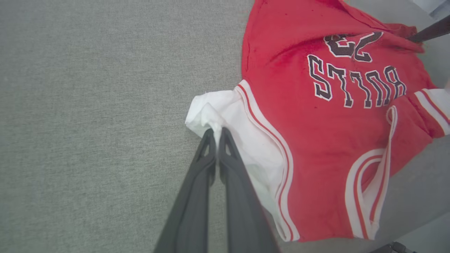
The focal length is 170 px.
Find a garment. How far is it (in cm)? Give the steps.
Position in the image: (341, 101)
Opposite edges: (242, 57), (399, 169)
Size in the image = sqrt((399 - 242)^2 + (169 - 57)^2) = 193 px
Real size: about 23.1 cm
Depth = focal length * real size / size in the image = 170 * 23.1 / 193 = 20.3 cm
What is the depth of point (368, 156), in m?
0.192
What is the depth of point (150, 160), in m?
0.162
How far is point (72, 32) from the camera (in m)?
0.204
